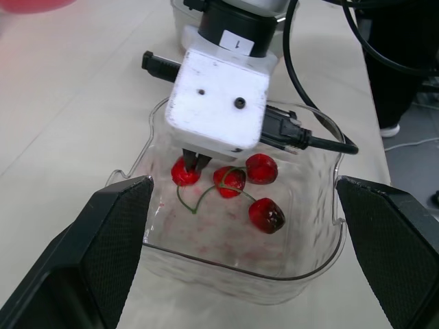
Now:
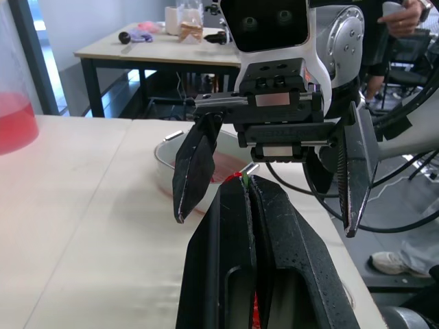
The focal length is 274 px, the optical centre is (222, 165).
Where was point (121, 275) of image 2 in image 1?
[120, 115]
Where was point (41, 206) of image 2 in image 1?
[67, 55]
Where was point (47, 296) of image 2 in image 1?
[55, 121]
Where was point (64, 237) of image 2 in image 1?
[79, 80]
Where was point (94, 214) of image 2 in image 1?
[111, 65]
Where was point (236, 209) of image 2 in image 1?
on the gripper
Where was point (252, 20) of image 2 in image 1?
out of view
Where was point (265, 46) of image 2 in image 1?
out of view
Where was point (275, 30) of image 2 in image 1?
out of view
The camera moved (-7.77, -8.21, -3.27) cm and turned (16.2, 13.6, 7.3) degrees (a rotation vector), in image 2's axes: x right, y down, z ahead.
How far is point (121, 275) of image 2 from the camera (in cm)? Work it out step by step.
In image 1: (120, 115)
Lens distortion: small
With the camera's turn undone = (120, 115) rotated by (-16.2, -13.6, -7.3) degrees = (36, 212)
Disparity in x = 36 - 121 = -85 px
Pixels from centre = 36 - 222 = -186 px
Depth = (focal length * move right - pixels from centre * move ahead) / disparity = (274 * (-7.77) - (-186) * (-3.27)) / (-85) = (-2128.98 - 608.22) / (-85) = -2737.2 / (-85) = 32.2 cm
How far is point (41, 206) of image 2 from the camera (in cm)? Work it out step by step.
In image 1: (67, 55)
Lens distortion: small
With the camera's turn undone = (67, 55) rotated by (-16.2, -13.6, -7.3) degrees = (-29, 153)
Disparity in x = -29 - 41 = -70 px
Pixels from centre = -29 - 222 = -251 px
Depth = (focal length * move right - pixels from centre * move ahead) / disparity = (274 * (-7.77) - (-251) * (-3.27)) / (-70) = (-2128.98 - 820.77) / (-70) = -2949.75 / (-70) = 42.1 cm
